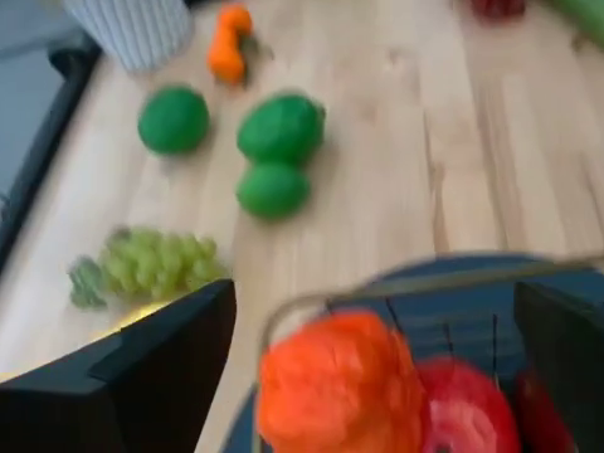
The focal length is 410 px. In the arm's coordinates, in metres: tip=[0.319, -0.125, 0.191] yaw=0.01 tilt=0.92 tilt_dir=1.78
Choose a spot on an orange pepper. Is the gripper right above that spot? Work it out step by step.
Orange pepper: at (339, 383)
Where the gripper would land: (406, 369)
Gap right in the image ≈ -0.024 m
Gap up in the image ≈ -0.010 m
Image right, in the arm's axes = (cos(yaw), sin(yaw)) = (cos(0.01), sin(0.01)) = (1.000, 0.010)
Image up, in the arm's axes = (-sin(yaw), cos(yaw)) = (-0.010, 1.000)
Move = gap right · image right + gap up · image up = -0.024 · (1.000, 0.010) + (-0.010) · (-0.010, 1.000) = (-0.024, -0.010) m
Goal = tip + move = (0.319, -0.125) + (-0.024, -0.010) = (0.295, -0.135) m
Distance to move = √((-0.024)² + (-0.010)²) = 0.026 m
Lined up (within 0.02 m)? 0.026 ≥ 0.02, so no
